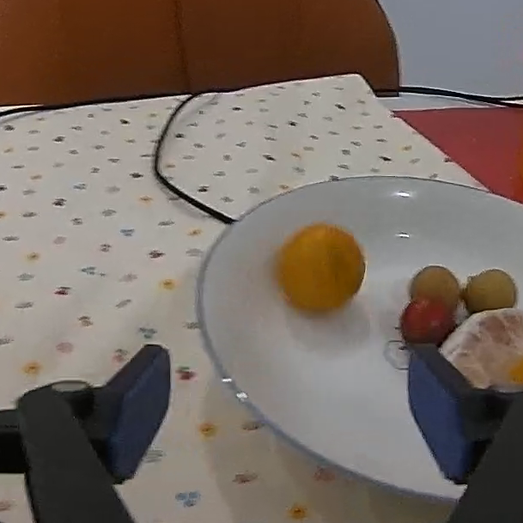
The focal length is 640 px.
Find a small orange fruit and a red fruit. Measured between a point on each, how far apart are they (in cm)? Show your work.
Small orange fruit: at (320, 267), depth ≈ 27.8 cm
Red fruit: at (425, 321), depth ≈ 26.2 cm
Gap across the image ≈ 4.9 cm
Depth gap = 27.8 − 26.2 = 1.6 cm
Total distance = √(gap across the image² + depth gap²) = √(4.9² + 1.6²) = 5.2 cm
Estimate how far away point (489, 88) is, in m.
1.167
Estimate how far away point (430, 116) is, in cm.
54.6
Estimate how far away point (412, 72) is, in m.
1.401
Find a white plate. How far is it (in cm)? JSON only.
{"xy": [325, 379], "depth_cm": 25.7}
